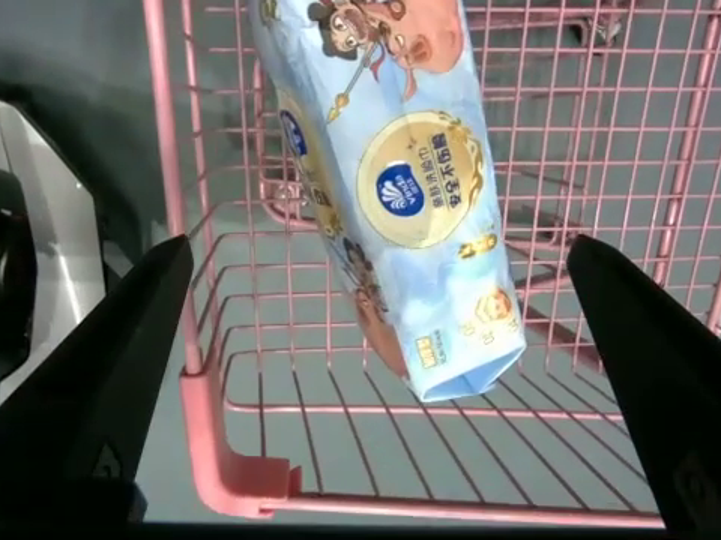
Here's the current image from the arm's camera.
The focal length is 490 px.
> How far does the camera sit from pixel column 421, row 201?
22.2 centimetres
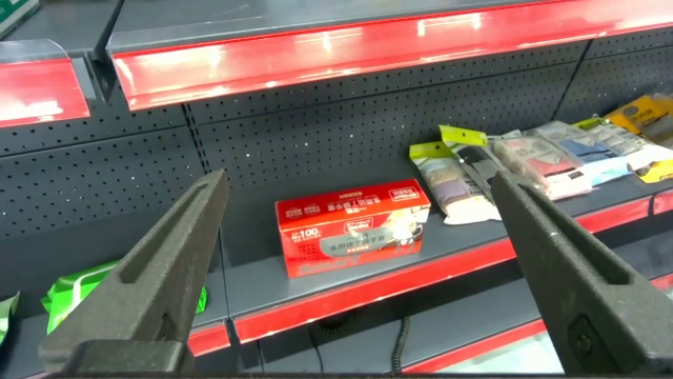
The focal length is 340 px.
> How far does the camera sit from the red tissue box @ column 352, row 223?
52.5 centimetres
